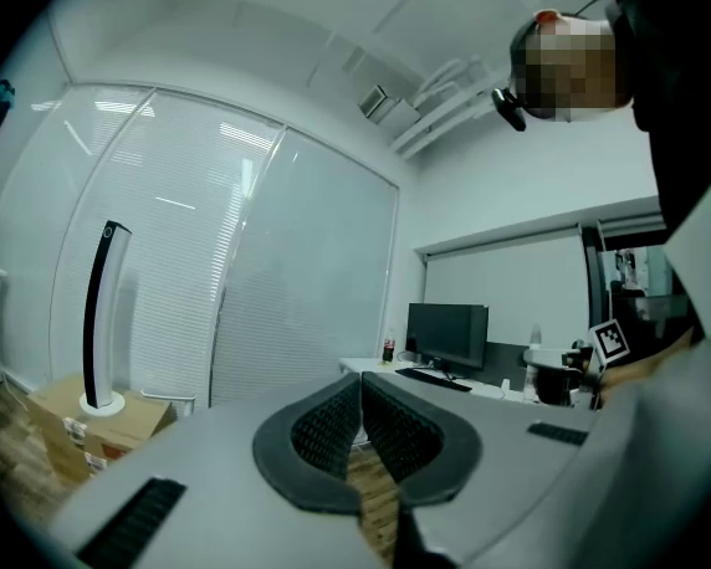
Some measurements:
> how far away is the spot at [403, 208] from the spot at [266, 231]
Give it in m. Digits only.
1.24
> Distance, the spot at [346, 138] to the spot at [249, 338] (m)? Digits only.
1.71
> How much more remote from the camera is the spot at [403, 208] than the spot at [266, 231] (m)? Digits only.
0.62
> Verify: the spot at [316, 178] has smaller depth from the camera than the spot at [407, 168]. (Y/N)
Y
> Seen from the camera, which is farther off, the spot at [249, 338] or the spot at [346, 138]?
spot at [346, 138]
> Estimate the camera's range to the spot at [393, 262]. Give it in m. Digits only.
1.58
